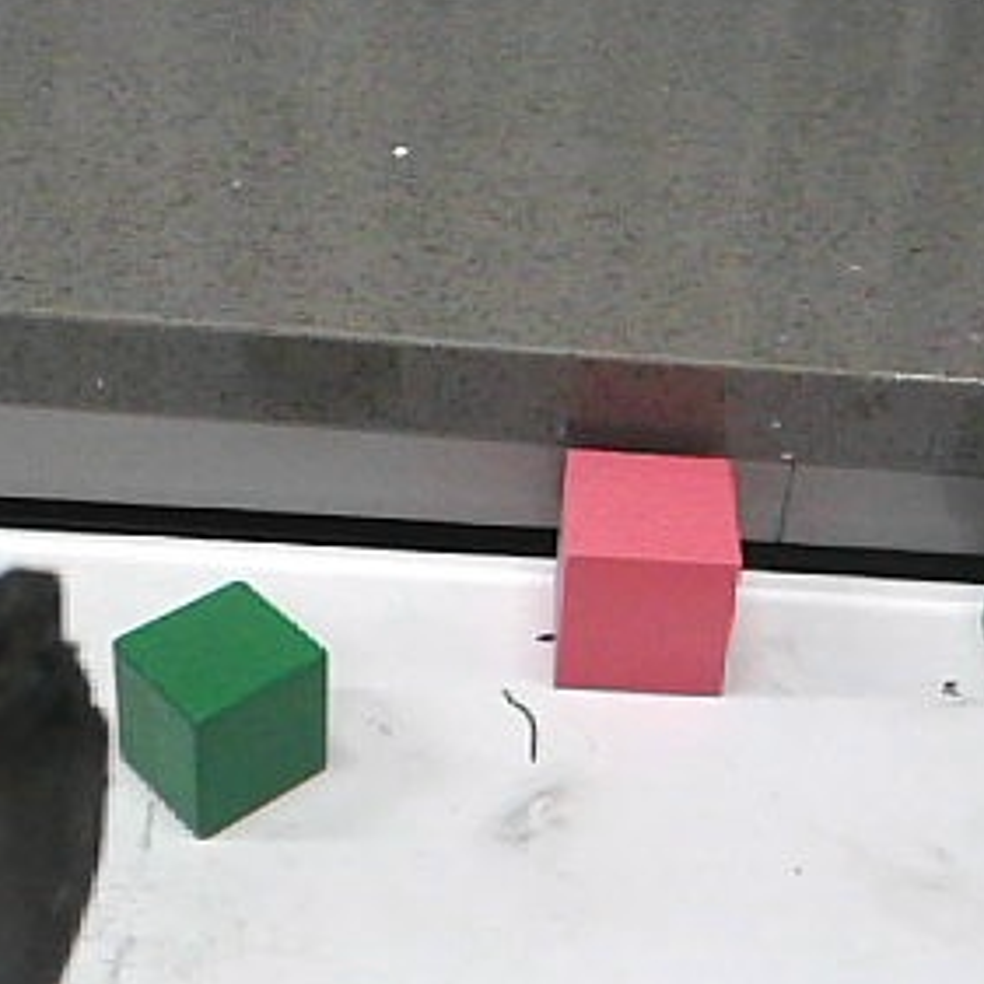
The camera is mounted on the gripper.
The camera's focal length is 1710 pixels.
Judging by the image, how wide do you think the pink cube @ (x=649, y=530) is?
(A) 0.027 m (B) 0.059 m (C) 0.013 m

B

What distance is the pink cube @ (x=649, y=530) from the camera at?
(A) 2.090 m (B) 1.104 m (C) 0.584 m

C

